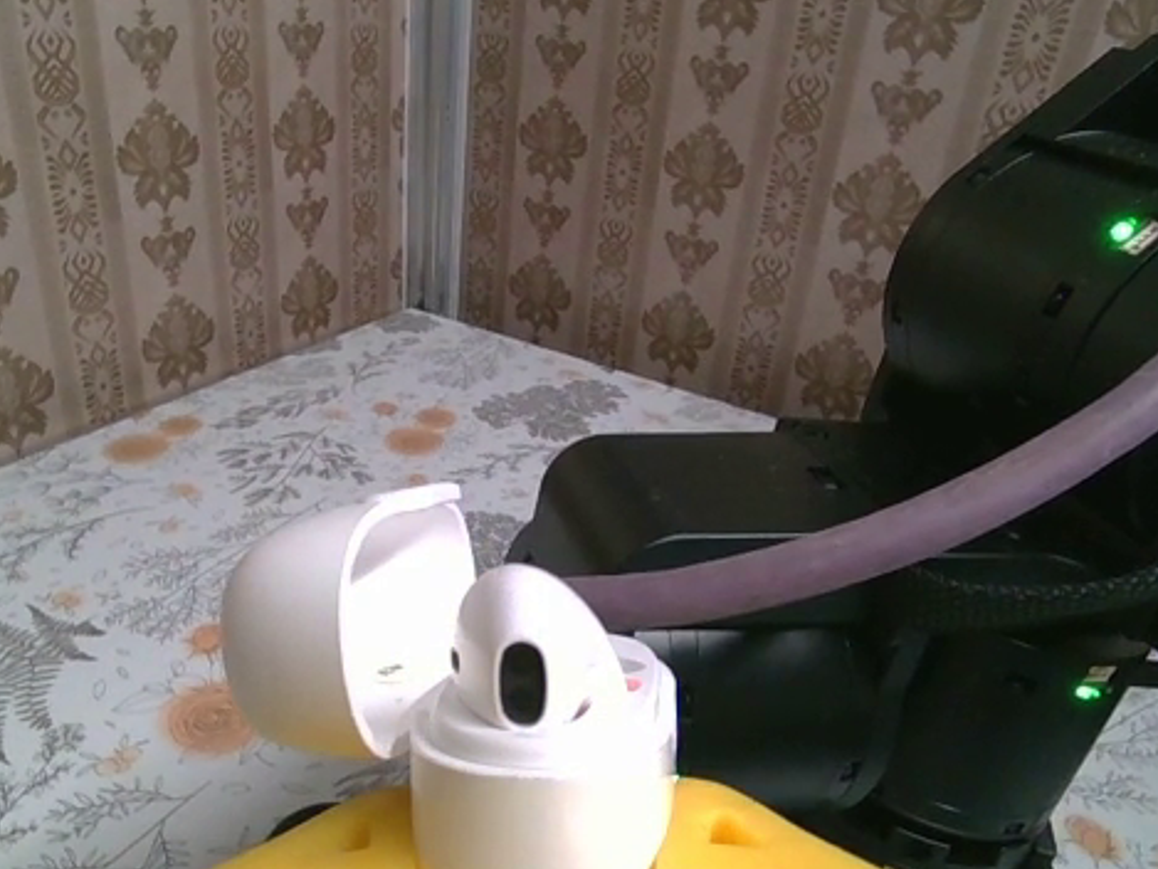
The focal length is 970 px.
Input: If a divider were set up midway between the white earbud near (534,650) and the lid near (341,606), which compartment would the lid end up in, from the camera's view: left or right?
Output: left
Input: Would a left-to-right scan of this photo reach the lid before the white earbud near (534,650)?
Output: yes
